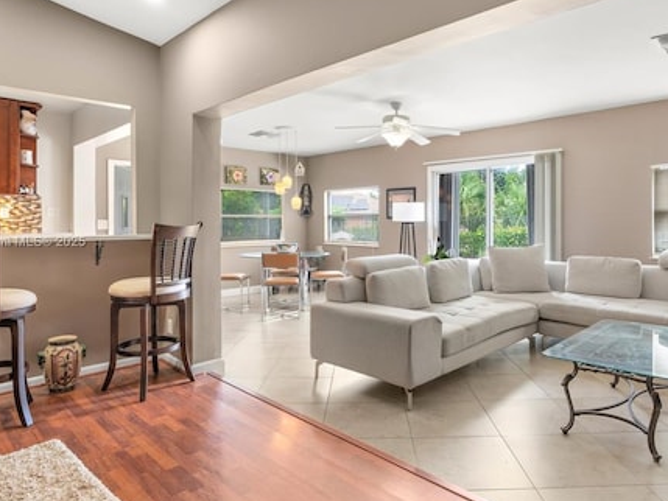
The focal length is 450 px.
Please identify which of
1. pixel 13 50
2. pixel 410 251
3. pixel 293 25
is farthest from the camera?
pixel 410 251

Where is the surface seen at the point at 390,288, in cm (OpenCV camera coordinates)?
(47, 30, 359)

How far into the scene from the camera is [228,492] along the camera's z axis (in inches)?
80.8

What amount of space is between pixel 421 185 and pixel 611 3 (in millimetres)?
4473

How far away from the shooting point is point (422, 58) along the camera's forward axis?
11.6 feet

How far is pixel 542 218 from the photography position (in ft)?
17.9

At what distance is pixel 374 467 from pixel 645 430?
1.52 metres

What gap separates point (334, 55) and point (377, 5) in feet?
1.13

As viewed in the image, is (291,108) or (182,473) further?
(291,108)

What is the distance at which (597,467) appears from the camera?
6.97 ft

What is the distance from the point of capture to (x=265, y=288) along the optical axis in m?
6.37

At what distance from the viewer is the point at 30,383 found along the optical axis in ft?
11.5

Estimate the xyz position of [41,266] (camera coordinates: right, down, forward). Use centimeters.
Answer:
(-207, 11, 351)

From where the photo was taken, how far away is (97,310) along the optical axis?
3.77 meters

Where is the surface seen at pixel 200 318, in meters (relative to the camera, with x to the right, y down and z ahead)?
(-1.02, 0.53, 3.70)

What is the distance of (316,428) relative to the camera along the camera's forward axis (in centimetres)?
265

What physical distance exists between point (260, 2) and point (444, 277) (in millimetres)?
2731

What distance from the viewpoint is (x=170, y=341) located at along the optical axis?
12.3 ft

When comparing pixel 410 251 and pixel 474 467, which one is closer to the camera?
pixel 474 467

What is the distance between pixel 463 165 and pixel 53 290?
5049 millimetres

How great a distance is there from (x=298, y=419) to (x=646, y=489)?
1.85m

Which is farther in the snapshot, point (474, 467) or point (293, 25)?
point (293, 25)

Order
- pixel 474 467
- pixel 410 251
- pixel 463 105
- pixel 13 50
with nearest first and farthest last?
1. pixel 474 467
2. pixel 13 50
3. pixel 463 105
4. pixel 410 251
